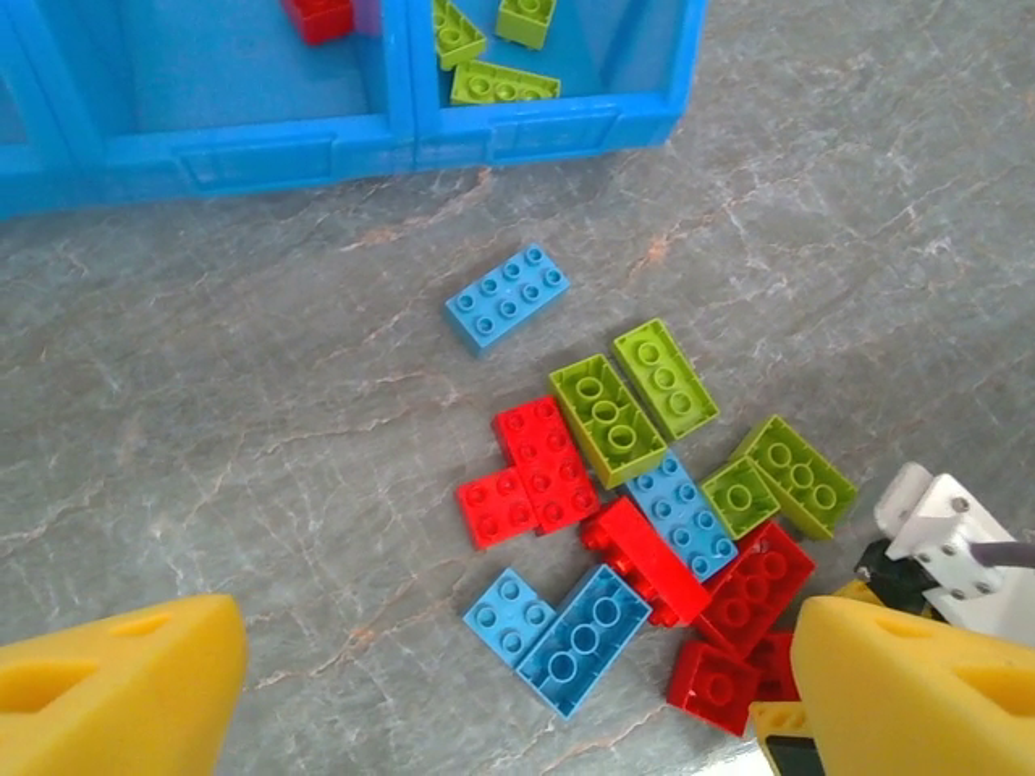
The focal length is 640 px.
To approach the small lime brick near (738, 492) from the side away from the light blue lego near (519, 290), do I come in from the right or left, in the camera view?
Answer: right
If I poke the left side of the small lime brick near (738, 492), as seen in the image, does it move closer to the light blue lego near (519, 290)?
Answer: no
